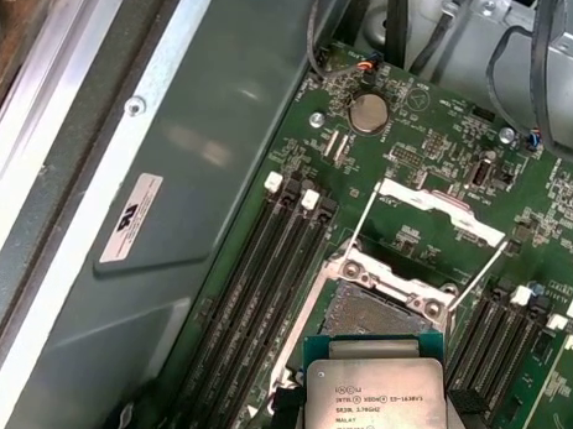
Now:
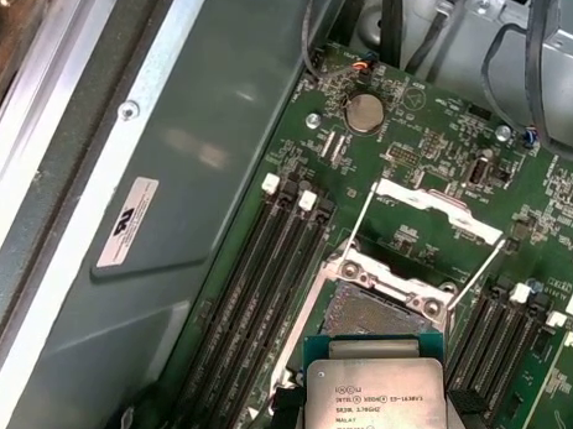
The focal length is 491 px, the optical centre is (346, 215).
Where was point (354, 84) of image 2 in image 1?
[358, 84]
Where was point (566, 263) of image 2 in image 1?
[567, 266]
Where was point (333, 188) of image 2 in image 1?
[336, 188]
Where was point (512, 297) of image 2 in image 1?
[513, 299]
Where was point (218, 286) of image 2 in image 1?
[219, 283]
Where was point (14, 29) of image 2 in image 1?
[19, 23]
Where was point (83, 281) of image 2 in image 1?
[86, 276]
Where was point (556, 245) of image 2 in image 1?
[557, 248]
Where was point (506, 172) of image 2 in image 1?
[509, 174]
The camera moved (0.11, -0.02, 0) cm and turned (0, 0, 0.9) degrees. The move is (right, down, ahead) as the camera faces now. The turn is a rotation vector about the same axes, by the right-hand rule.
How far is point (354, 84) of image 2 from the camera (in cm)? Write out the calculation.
Same point in image 1: (358, 84)
Lens distortion: small
With the camera's turn undone = (358, 84) rotated by (0, 0, -0.9) degrees = (356, 84)
Parallax in x = 356 - 354 = 2 px, too small to triangulate
Estimated depth ~ 26.2 cm
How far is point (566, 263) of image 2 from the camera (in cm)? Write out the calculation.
Same point in image 1: (567, 266)
Lens distortion: small
With the camera's turn undone = (567, 266) rotated by (0, 0, -0.9) degrees = (568, 263)
Parallax in x = 568 - 566 = 2 px, too small to triangulate
Estimated depth ~ 25.5 cm
